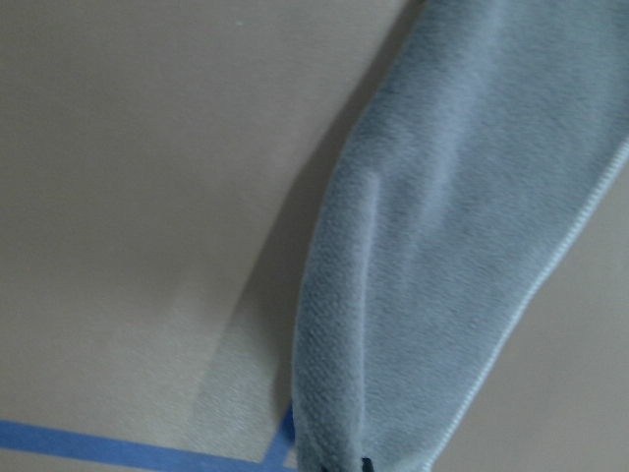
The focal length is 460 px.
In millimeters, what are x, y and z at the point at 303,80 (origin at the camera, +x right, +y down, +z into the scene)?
(-4, -56, 162)

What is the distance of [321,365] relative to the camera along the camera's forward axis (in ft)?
0.52

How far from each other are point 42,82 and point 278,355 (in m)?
0.12

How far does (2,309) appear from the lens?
0.482ft

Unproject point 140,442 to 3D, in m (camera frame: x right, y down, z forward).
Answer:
(-0.066, 0.078, 0.173)

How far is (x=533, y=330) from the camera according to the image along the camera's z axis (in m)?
0.23

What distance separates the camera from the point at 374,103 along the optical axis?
0.17m

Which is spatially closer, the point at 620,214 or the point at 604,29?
the point at 604,29

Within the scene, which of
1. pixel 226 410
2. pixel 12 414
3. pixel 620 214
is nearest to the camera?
pixel 12 414

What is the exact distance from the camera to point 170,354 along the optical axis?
17.0cm

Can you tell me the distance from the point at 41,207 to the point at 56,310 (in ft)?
0.11

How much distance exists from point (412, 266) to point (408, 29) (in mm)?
92

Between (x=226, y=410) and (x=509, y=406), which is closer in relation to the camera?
(x=226, y=410)

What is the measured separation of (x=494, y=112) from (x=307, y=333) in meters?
0.12

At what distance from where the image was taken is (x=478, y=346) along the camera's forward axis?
212mm

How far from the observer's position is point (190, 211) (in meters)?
0.16

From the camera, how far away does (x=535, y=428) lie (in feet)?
0.81

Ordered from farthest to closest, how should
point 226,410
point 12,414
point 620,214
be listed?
point 620,214, point 226,410, point 12,414

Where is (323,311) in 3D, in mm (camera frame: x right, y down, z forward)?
(3, 26, 163)

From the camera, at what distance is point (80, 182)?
5.74 inches

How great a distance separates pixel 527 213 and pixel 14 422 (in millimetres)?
217

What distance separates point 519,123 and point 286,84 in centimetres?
10.1

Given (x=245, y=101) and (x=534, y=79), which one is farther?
(x=534, y=79)
